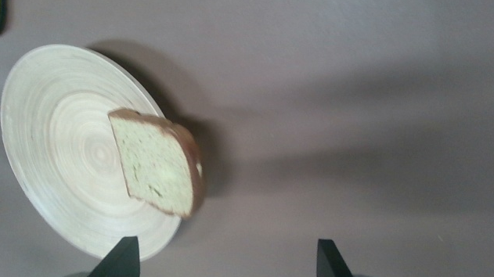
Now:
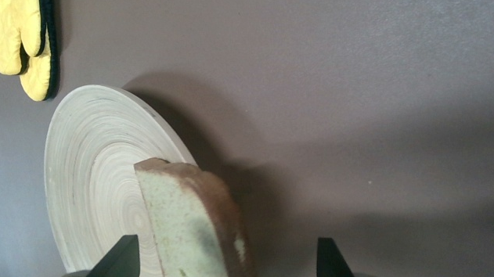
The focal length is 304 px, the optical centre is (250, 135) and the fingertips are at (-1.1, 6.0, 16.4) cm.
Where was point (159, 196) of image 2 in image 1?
[135, 137]
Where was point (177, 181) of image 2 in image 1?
[157, 129]
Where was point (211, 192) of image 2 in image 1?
[184, 137]
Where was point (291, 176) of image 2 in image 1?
[232, 127]
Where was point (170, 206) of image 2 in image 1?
[146, 144]
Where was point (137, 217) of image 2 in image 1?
[100, 151]
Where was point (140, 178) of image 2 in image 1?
[114, 123]
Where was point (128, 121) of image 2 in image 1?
[98, 76]
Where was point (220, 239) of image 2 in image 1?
[189, 164]
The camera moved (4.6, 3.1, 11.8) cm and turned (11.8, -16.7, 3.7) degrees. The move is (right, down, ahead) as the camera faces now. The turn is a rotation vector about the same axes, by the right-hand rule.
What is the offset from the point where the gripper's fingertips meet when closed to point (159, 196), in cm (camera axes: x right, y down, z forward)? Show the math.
Same point in image 1: (135, 137)
Lens distortion: small
Corrected for the turn = (135, 137) rotated by (-11.8, 16.7, -3.7) degrees = (230, 203)
Shift in x = 230 - 159 = 71 px
Pixels from centre = 230 - 250 = -20 px
Depth = (focal length × move right - pixels from centre × move ahead) / shift = (304 × 4.6 - (-20) × 11.8) / 71 = (1398.4 - (-236)) / 71 = 1634.4 / 71 = 23.0 cm
Right of the camera = (x - centre x) × depth / focal length = (159 - 250) × 23.0 / 304 = -6.9 cm
Down from the camera = (y - centre y) × depth / focal length = (196 - 135) × 23.0 / 304 = 4.6 cm
Offset = (right, down, depth) - fingertips = (-6.9, 4.6, 23.0) - (-1.1, 6.0, 16.4) = (-5.8, -1.4, 6.6) cm
Between the fingers? no
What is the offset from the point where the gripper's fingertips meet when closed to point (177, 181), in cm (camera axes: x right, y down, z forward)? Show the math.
Same point in image 1: (157, 129)
Lens distortion: small
Corrected for the turn = (157, 129) rotated by (-11.8, 16.7, -3.7) degrees = (250, 195)
Shift in x = 250 - 177 = 73 px
Pixels from centre = 250 - 250 = 0 px
Depth = (focal length × move right - pixels from centre × move ahead) / shift = (304 × 4.6 - 0 × 11.8) / 73 = (1398.4 - 0) / 73 = 1398.4 / 73 = 19.2 cm
Right of the camera = (x - centre x) × depth / focal length = (177 - 250) × 19.2 / 304 = -4.6 cm
Down from the camera = (y - centre y) × depth / focal length = (181 - 135) × 19.2 / 304 = 2.9 cm
Offset = (right, down, depth) - fingertips = (-4.6, 2.9, 19.2) - (-1.1, 6.0, 16.4) = (-3.5, -3.1, 2.8) cm
Between the fingers? no
